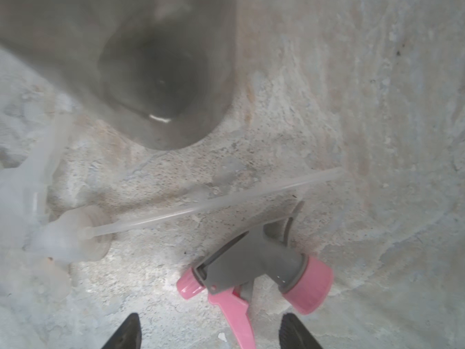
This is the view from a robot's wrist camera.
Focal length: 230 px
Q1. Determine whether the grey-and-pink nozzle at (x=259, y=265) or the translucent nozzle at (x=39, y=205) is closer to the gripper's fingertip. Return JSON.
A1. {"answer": "grey-and-pink nozzle"}

